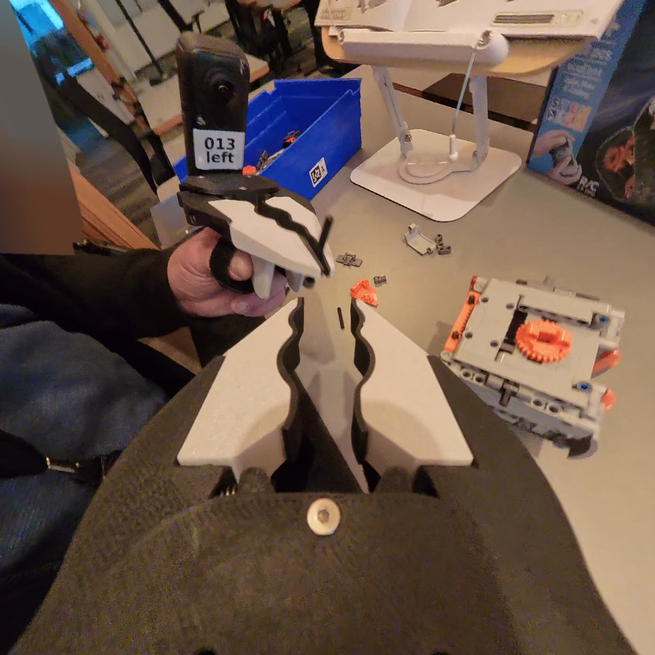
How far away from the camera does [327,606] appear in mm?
40

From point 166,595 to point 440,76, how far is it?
843mm

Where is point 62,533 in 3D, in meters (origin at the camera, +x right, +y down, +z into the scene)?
(-0.164, 0.128, 0.171)

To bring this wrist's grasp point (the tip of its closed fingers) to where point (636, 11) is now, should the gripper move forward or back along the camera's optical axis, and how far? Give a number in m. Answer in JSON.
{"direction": "forward", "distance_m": 0.075}

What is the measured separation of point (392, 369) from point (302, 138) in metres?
0.437

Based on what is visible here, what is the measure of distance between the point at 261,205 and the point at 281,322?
14.7 centimetres

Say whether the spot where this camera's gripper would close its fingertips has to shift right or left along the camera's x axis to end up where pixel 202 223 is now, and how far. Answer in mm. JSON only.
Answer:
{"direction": "left", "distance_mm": 82}

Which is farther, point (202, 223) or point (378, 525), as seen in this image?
point (202, 223)

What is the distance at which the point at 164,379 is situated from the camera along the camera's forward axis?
0.333 meters

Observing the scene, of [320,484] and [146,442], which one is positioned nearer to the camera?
[146,442]

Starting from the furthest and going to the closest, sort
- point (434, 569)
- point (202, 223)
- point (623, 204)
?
point (623, 204) > point (202, 223) > point (434, 569)

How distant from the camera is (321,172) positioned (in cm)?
47.9

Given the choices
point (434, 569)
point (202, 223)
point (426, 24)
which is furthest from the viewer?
point (426, 24)

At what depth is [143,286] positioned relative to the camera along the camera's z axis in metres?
0.276

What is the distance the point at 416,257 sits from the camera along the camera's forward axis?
36.6 centimetres

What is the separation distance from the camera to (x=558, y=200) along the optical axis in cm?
34.9

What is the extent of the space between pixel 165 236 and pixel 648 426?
709 mm

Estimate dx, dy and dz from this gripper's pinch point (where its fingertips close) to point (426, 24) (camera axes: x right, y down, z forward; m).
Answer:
(0.100, -0.293, 0.127)

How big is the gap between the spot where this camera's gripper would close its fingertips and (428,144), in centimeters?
47.3

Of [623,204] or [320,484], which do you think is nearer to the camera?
[320,484]

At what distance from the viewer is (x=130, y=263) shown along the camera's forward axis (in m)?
0.289

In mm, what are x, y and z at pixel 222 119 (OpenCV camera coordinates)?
(-77, -153, 203)

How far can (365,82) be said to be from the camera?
67.7 centimetres

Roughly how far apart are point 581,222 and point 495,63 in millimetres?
201

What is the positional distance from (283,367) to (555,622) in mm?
74

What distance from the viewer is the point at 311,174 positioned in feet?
1.509

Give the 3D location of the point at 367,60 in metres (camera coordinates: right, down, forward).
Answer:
(0.050, -0.334, 0.344)
